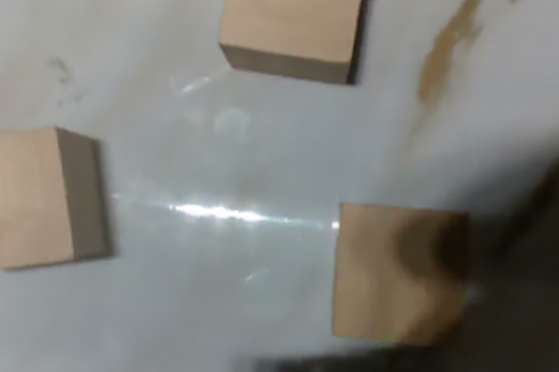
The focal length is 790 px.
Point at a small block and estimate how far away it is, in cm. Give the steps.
Position in the image: (399, 244)
Endpoints: (396, 344), (404, 208)
Span in pixels = sqrt((404 - 396)^2 + (344 - 208)^2) = 136 px
Actual span: about 5.0 cm
Depth = focal length * actual span / span in pixels = 790 * 5.0 / 136 = 29.0 cm
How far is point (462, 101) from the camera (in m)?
0.336
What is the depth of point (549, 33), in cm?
33.4
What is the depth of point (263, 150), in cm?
34.0
